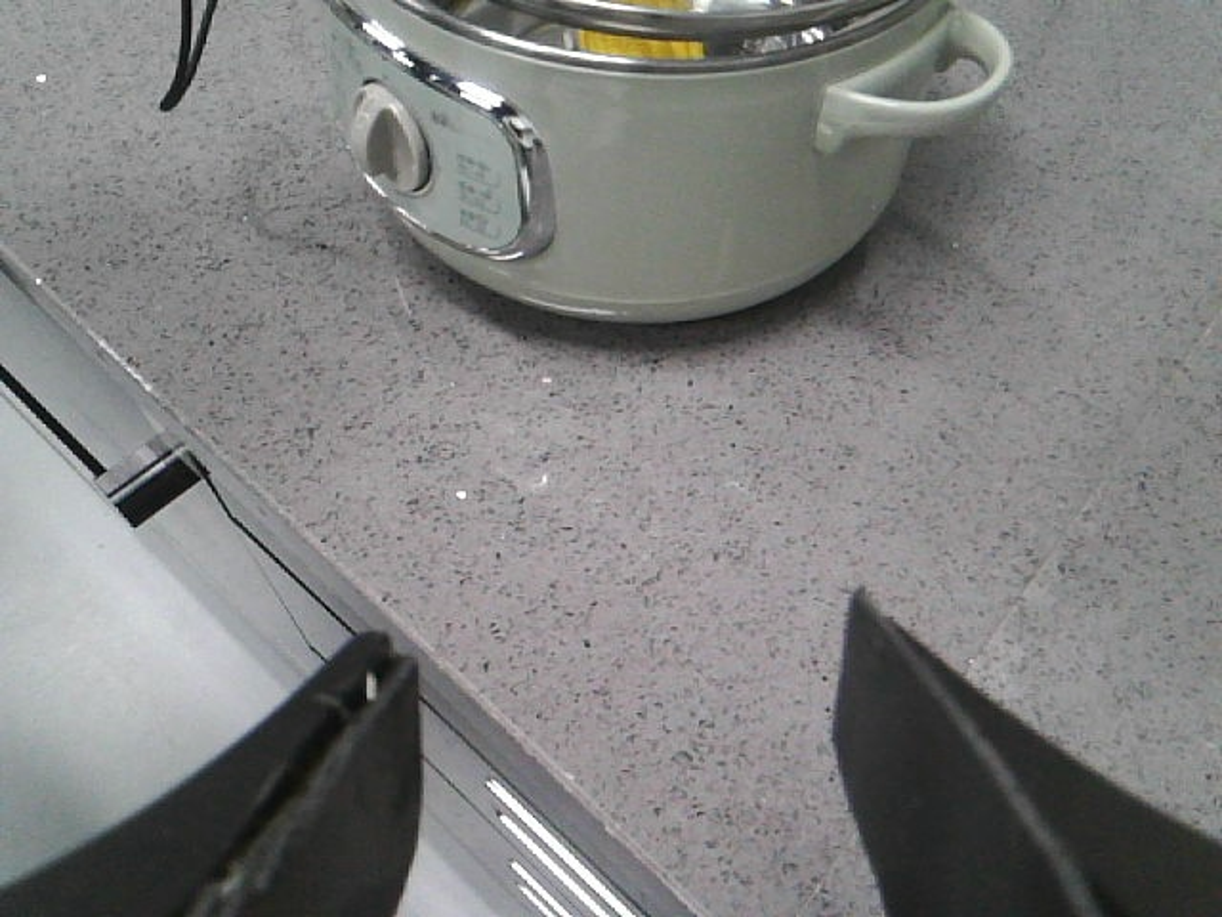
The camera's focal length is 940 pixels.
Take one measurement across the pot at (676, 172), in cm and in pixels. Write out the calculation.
True span ≈ 20.8 cm
Opposite edges: (358, 161), (904, 161)
Span in pixels = 904 - 358 = 546 px
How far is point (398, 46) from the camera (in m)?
0.31
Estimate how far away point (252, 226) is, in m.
0.43
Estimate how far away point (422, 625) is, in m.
0.33
